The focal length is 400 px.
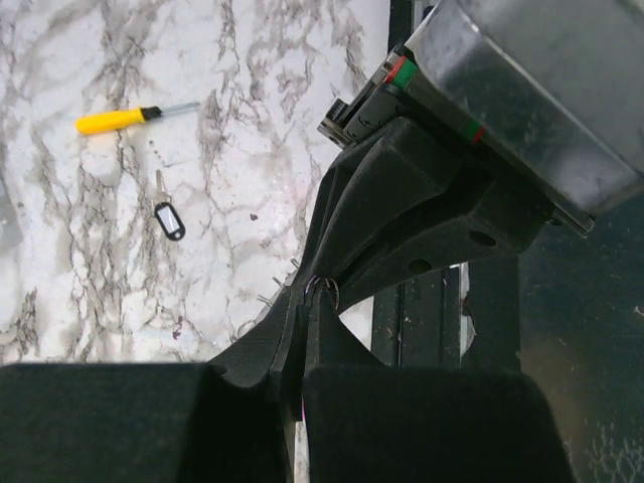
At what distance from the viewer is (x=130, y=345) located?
0.421 meters

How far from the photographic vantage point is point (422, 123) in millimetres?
104

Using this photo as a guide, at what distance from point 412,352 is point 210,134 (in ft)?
1.110

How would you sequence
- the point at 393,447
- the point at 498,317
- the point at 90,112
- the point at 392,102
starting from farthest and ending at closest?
the point at 90,112
the point at 498,317
the point at 392,102
the point at 393,447

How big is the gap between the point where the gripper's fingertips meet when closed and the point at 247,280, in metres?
0.294

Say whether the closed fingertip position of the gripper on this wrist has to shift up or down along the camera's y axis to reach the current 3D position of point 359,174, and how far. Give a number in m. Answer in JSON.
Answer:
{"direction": "up", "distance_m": 0.041}

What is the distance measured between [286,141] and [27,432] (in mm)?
454

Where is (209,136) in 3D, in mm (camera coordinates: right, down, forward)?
(-137, -130, 466)

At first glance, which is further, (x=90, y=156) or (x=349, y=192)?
(x=90, y=156)

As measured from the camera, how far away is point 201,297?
429 mm

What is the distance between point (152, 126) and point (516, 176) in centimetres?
46.4

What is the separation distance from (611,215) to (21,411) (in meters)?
0.532

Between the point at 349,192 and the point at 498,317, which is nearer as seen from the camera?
the point at 349,192

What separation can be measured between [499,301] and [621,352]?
0.133m

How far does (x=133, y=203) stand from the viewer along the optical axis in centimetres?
45.2

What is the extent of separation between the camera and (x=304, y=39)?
0.490 meters

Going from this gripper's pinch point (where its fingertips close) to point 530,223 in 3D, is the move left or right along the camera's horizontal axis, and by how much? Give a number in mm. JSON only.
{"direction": "right", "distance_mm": 64}

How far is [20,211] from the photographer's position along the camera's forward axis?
45.3 centimetres

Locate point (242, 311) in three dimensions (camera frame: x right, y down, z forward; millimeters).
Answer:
(-90, 70, 426)

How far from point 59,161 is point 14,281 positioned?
0.147 meters

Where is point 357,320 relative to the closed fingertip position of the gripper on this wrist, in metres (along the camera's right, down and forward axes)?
(0.041, 0.061, 0.274)

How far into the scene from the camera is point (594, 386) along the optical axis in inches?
15.70

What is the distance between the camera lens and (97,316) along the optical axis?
42.8 cm

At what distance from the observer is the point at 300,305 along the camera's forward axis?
0.121m

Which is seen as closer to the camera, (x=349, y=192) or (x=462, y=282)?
(x=349, y=192)

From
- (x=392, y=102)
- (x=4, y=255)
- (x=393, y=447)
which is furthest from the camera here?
(x=4, y=255)

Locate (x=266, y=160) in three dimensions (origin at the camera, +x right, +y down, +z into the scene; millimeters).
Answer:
(-69, -100, 459)
